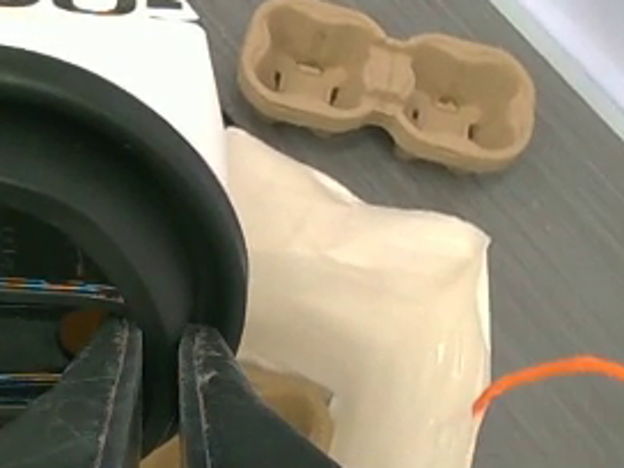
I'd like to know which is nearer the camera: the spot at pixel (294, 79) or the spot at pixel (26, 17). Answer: The spot at pixel (26, 17)
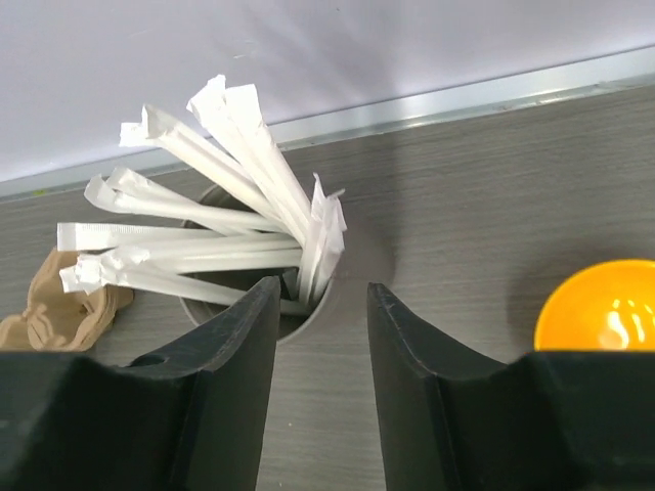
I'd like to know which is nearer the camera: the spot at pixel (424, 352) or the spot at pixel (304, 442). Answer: The spot at pixel (424, 352)
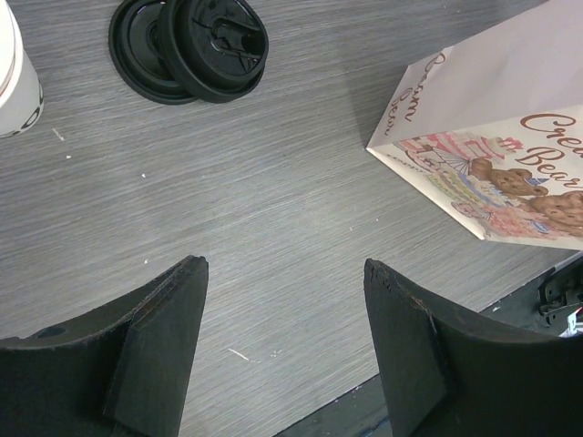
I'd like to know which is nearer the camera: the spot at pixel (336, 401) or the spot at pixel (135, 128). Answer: The spot at pixel (135, 128)
